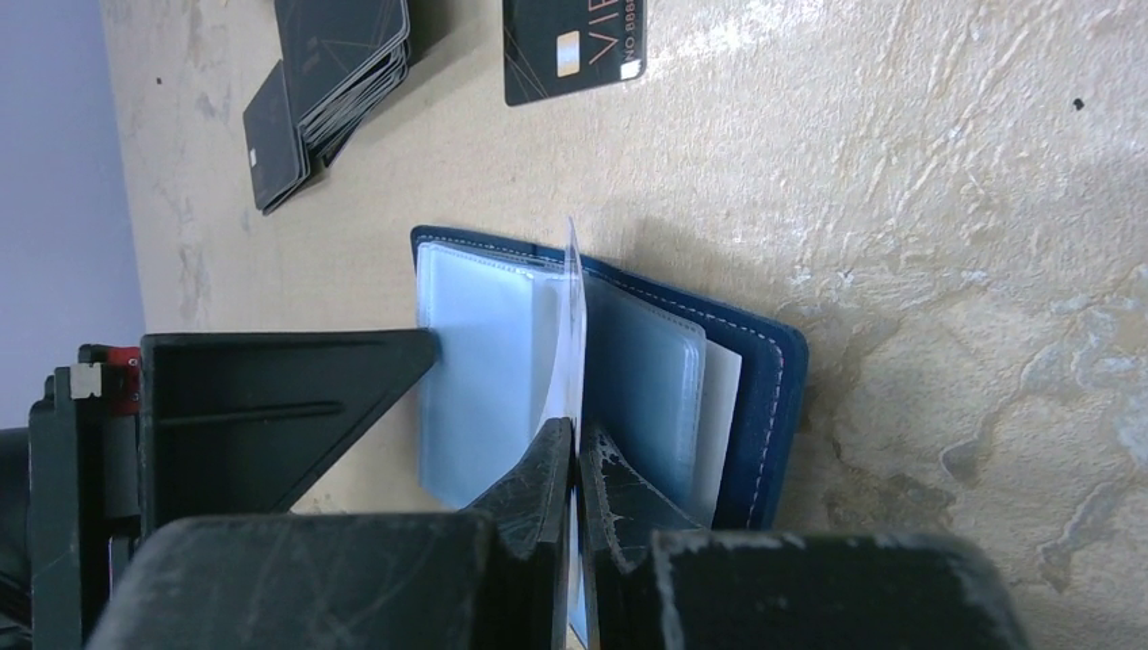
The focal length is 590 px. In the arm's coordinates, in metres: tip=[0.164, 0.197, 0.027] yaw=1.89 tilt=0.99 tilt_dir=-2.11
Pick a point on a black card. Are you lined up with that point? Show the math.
Black card: at (571, 39)
Spot straight below the gripper: (632, 420)
Error right in the picture: about -0.019 m
Error up in the picture: about 0.104 m
Picture right, in the arm's axes = (cos(yaw), sin(yaw)) = (cos(1.89), sin(1.89)) = (-0.314, 0.949)
Picture up, in the arm's axes = (-sin(yaw), cos(yaw)) = (-0.949, -0.314)
Move = error right * picture right + error up * picture up = -0.019 * (-0.314, 0.949) + 0.104 * (-0.949, -0.314) = (-0.093, -0.051) m
Target = tip + move = (0.164, 0.197) + (-0.093, -0.051) = (0.071, 0.146) m
Length of the move = sqrt((-0.093)^2 + (-0.051)^2) = 0.106 m
Lined up (within 0.02 m)? 0.106 >= 0.02, so no
